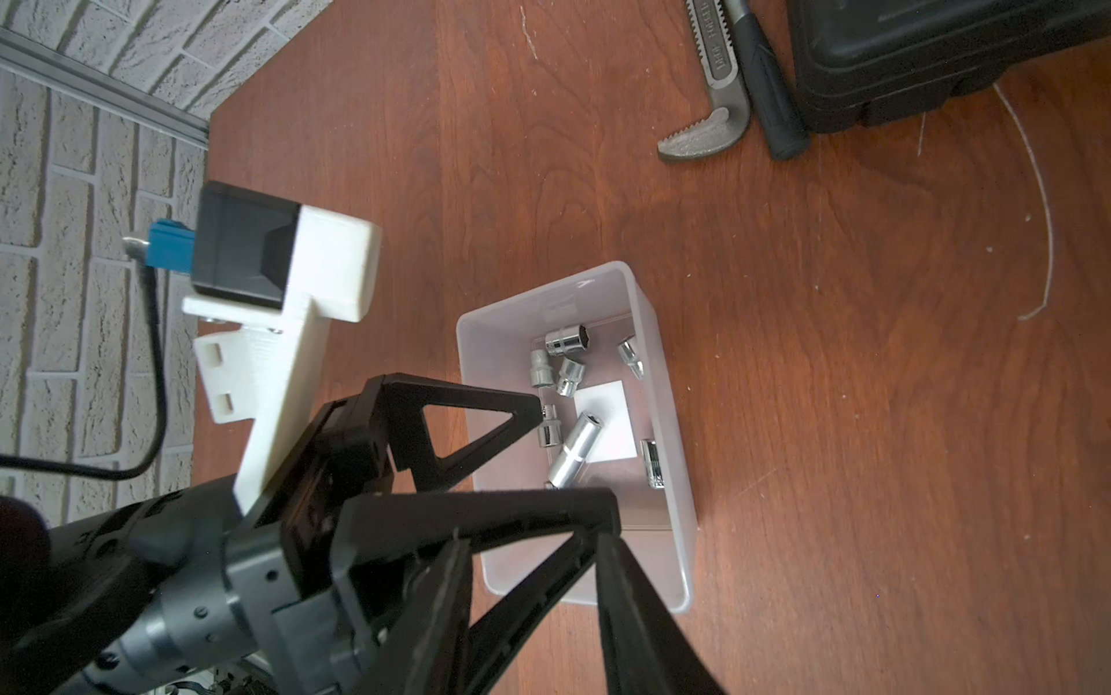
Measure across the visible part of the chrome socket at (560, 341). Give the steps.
Real size ≈ 2.9 cm
Edges: (545, 344), (587, 336)
Size in the image = √((587 − 545)² + (344 − 336)²) = 43 px
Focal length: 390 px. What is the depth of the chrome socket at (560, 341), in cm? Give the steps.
Distance = focal length × real size ÷ size in the image = 390 × 2.9 ÷ 43 = 26.3 cm
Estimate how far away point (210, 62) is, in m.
0.595
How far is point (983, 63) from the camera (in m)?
0.152
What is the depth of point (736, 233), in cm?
22.5
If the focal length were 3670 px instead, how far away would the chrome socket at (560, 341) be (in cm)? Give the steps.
Distance = focal length × real size ÷ size in the image = 3670 × 2.9 ÷ 43 = 247.5 cm
